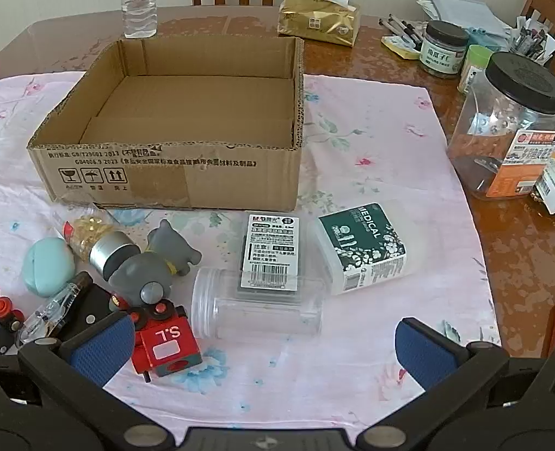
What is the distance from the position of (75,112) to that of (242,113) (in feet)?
0.636

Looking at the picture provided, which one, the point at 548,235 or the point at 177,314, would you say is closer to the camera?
the point at 177,314

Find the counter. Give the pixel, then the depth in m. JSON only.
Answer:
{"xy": [525, 243], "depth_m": 0.372}

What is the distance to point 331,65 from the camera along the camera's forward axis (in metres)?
0.583

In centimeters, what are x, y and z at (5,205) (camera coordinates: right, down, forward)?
(-29.4, -2.1, 36.7)

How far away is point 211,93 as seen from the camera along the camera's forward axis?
490mm

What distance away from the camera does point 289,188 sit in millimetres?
349

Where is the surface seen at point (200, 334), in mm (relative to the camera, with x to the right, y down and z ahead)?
(-54, 77, 276)

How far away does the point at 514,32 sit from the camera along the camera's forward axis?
44.8 centimetres

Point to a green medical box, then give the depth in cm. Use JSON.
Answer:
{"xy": [364, 249], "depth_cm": 30.5}

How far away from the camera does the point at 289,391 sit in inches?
10.68

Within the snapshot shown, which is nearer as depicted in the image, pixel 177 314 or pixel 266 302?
pixel 177 314

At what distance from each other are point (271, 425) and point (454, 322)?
17.1 cm

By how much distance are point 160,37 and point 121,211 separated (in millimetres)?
259

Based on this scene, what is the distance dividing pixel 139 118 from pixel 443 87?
1.456ft

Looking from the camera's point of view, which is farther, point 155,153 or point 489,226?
point 489,226

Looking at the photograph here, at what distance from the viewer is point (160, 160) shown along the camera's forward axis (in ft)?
1.073

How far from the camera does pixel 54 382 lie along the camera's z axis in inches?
2.65

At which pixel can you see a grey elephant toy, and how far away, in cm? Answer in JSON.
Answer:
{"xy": [155, 268], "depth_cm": 28.3}

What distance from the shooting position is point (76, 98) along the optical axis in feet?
1.301

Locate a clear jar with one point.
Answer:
(258,311)

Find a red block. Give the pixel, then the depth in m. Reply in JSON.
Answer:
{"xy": [166, 341], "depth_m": 0.263}

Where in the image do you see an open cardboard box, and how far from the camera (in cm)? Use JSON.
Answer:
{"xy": [171, 178], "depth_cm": 34.3}
